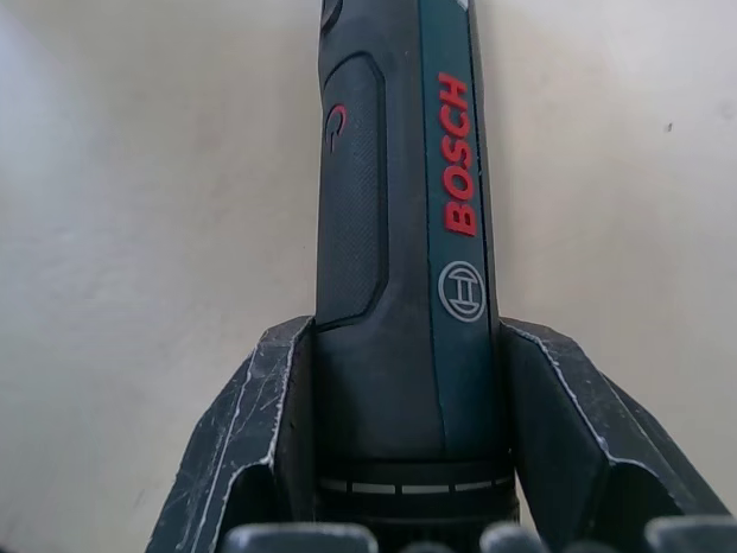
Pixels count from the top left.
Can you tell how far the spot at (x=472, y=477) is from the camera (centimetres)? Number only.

7.6

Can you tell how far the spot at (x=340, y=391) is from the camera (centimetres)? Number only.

8.2

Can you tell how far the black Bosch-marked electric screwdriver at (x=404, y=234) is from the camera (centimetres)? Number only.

8.5

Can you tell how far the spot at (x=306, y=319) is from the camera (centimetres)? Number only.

9.2

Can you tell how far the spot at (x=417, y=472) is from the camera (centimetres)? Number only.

7.5

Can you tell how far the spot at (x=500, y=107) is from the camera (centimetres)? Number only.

13.1

